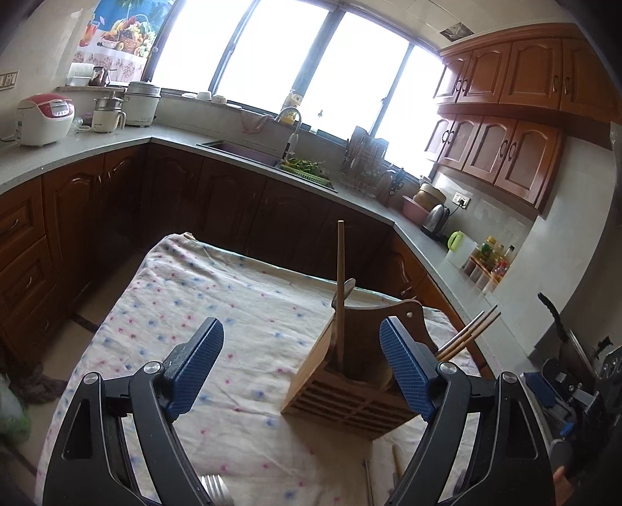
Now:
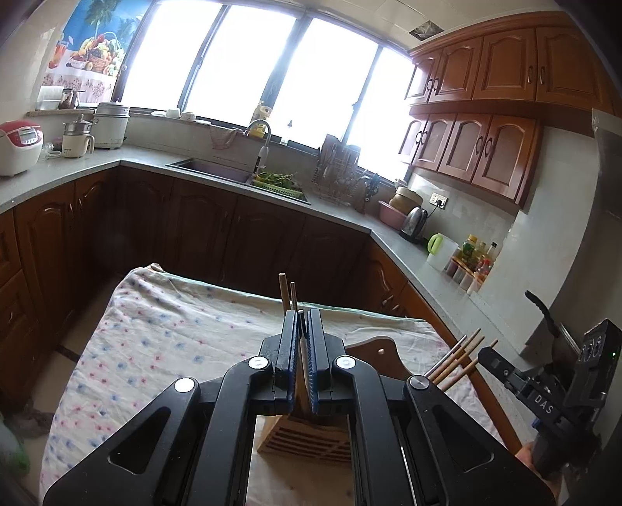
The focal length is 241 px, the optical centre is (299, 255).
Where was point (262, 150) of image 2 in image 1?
[292, 137]
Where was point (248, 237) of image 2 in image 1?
[274, 219]
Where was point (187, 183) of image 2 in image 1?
[217, 163]
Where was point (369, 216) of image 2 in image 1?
[392, 210]
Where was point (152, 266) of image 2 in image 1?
[185, 234]
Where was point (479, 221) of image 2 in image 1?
[498, 223]
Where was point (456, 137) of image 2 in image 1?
[482, 139]
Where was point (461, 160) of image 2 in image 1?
[485, 162]
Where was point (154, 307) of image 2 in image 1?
[188, 271]
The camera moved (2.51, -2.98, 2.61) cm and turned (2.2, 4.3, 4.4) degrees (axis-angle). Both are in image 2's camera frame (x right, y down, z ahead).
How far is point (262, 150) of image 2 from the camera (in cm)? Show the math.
Same point in image 1: (292, 137)
Lens distortion: too large to triangulate
Depth by eye ≈ 139.2 cm
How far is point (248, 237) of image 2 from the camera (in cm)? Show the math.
Same point in image 1: (274, 219)
Lens distortion: small
Without the rotation = (274, 219) rotated by (-2.2, -4.3, -4.4) degrees = (253, 231)
Shift in y = 231 - 237 = -6 px, too small to triangulate
Depth by eye ≈ 120.5 cm
